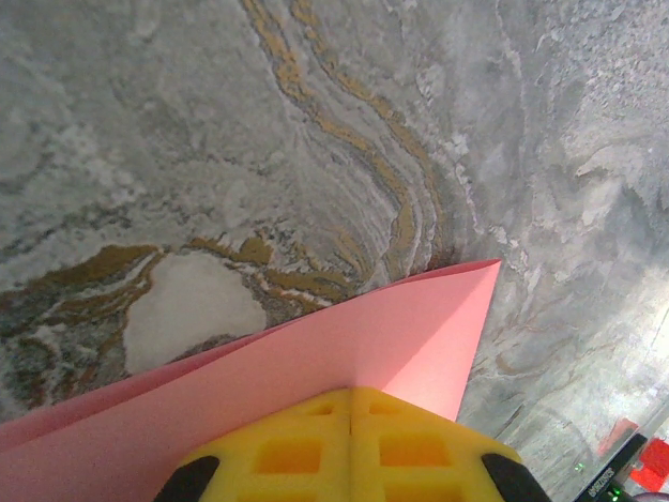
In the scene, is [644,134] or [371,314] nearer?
[371,314]

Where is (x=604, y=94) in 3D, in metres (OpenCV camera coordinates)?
(0.072, -0.041, 0.109)

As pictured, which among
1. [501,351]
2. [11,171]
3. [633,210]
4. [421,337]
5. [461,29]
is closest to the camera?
[11,171]

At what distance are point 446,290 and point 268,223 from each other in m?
0.050

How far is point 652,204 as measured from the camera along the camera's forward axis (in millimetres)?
169

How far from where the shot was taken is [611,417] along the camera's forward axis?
0.302 metres

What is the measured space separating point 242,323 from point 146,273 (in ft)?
0.060

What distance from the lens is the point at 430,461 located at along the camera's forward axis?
70mm

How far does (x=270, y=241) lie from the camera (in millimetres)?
64

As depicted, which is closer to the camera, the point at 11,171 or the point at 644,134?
the point at 11,171

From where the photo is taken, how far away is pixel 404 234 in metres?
0.083

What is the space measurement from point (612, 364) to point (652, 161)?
0.140 metres

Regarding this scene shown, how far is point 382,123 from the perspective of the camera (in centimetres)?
6.9

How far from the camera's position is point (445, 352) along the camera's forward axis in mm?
107

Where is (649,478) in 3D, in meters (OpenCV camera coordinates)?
(0.367, 0.266, 0.479)

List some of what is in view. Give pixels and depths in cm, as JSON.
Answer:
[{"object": "paper", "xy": [399, 328], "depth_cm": 9.1}]

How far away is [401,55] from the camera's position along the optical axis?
66 mm
